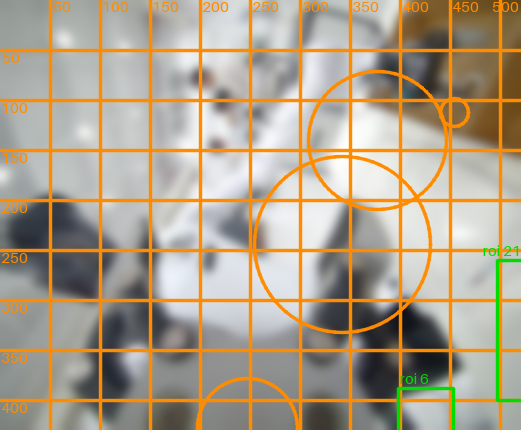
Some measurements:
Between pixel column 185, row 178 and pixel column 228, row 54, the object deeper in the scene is pixel column 185, row 178.
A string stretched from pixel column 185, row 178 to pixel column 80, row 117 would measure 3.42m.
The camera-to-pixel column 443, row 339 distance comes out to 0.65m.
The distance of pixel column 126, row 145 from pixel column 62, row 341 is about 4.18m.
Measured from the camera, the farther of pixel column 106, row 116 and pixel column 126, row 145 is pixel column 126, row 145.
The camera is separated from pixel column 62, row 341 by 3.42m.
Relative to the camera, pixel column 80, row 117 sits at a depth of 3.41m.
